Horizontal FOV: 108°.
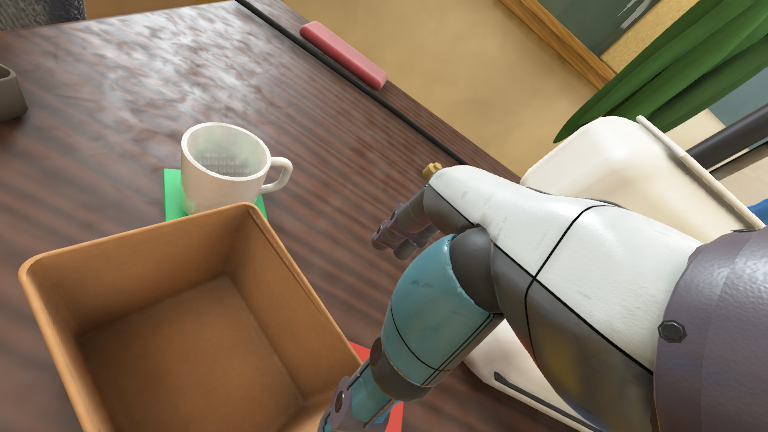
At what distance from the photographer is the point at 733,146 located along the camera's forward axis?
34.9 centimetres

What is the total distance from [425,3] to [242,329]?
2501 millimetres

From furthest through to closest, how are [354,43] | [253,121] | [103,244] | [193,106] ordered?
[354,43], [253,121], [193,106], [103,244]

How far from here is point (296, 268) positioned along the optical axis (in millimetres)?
207

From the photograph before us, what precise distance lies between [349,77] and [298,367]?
659 millimetres

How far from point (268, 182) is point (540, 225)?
390 millimetres

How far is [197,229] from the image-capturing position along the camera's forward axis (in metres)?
0.203

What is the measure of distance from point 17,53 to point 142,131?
0.150 metres

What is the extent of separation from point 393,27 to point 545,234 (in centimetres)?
260.7

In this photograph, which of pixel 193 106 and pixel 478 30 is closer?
pixel 193 106

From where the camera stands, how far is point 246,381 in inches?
10.10

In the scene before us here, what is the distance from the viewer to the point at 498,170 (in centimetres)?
91.8

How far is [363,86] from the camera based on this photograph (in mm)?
713

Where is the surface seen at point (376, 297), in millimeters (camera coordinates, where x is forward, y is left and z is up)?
(386, 10, -112)

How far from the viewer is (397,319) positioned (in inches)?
4.20

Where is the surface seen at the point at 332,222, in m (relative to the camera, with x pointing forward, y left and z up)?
(0.423, 0.077, -0.010)

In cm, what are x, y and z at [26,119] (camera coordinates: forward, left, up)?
(28.9, 36.7, 9.9)

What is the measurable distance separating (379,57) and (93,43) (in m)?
2.304

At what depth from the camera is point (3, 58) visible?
31.2cm

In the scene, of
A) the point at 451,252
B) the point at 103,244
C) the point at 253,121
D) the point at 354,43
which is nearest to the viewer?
the point at 451,252

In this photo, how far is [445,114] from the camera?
2.568 metres

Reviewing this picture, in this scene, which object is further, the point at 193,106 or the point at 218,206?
the point at 193,106

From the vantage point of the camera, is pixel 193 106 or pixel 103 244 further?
pixel 193 106
